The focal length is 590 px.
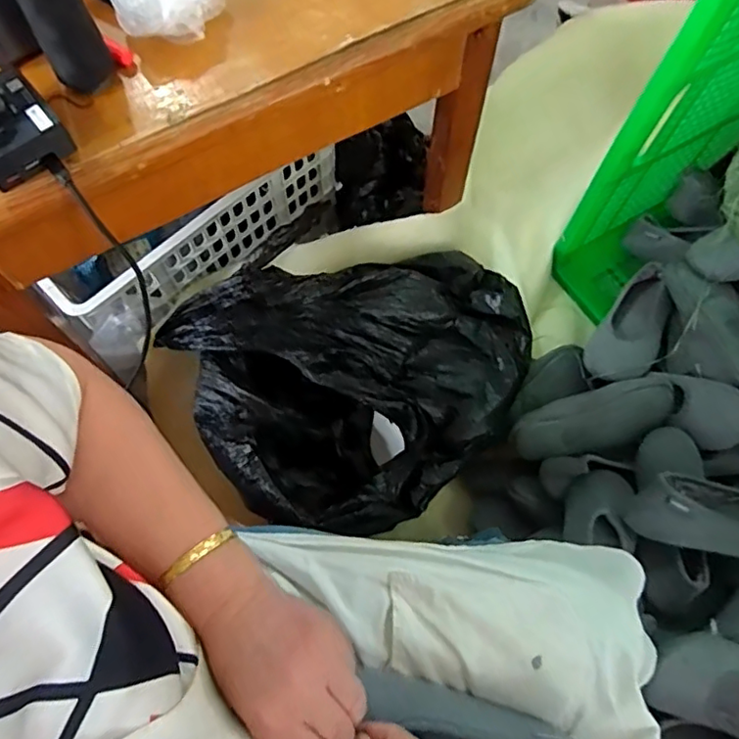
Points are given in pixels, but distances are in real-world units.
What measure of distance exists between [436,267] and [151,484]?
607mm

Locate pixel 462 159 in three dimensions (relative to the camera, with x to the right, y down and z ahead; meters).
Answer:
(0.122, -0.279, 0.784)

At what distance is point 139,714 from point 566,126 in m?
1.24

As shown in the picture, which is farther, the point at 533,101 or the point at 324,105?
the point at 533,101

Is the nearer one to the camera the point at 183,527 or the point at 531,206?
the point at 183,527

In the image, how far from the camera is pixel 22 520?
0.24 meters

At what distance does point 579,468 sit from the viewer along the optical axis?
0.81 m

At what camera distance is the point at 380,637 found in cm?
46.7

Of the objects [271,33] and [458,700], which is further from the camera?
[271,33]

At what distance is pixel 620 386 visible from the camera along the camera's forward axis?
84.8 cm

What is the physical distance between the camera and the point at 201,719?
1.021ft

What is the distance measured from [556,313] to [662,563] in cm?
47.0

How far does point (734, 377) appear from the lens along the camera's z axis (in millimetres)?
853

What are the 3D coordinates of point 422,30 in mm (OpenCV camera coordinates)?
(48, -311, 542)

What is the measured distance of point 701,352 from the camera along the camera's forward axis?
883mm

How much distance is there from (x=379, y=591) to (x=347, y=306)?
39.9cm

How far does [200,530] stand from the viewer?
0.39m

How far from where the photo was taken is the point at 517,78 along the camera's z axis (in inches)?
46.51

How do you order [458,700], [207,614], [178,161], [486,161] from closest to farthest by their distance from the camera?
[207,614] → [458,700] → [178,161] → [486,161]

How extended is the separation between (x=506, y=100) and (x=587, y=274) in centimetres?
38.9

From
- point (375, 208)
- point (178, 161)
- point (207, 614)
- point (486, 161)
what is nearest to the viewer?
point (207, 614)

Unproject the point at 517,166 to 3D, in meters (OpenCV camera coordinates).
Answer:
(0.284, -0.392, 1.147)

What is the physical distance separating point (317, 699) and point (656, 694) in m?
0.51
